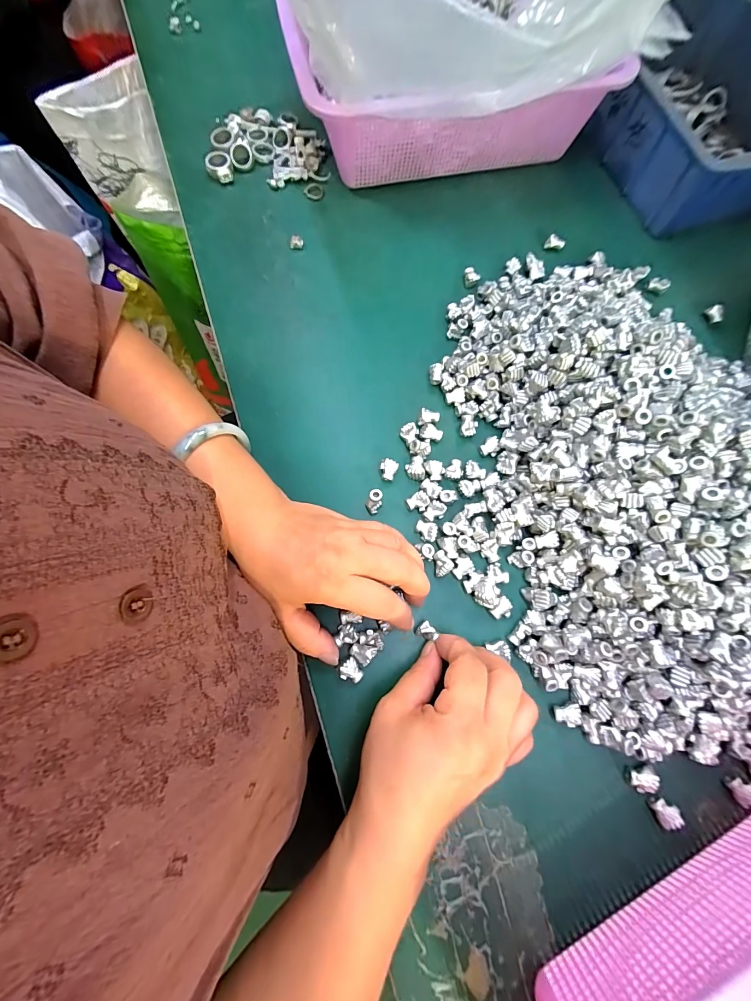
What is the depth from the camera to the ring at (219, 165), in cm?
37.2
